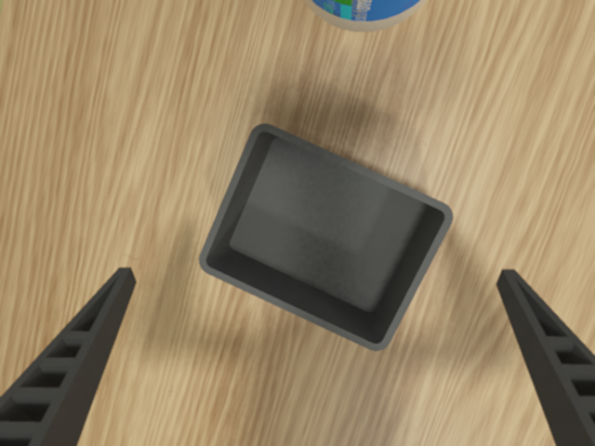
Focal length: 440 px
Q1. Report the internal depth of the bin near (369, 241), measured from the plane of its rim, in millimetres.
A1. 37

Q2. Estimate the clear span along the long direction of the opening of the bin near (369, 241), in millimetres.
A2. 76

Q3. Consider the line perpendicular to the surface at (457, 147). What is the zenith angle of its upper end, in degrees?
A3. 0

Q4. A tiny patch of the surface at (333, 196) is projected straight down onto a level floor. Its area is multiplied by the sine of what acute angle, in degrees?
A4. 90

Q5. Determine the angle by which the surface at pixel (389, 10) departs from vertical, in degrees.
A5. 0

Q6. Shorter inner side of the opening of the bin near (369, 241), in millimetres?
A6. 57

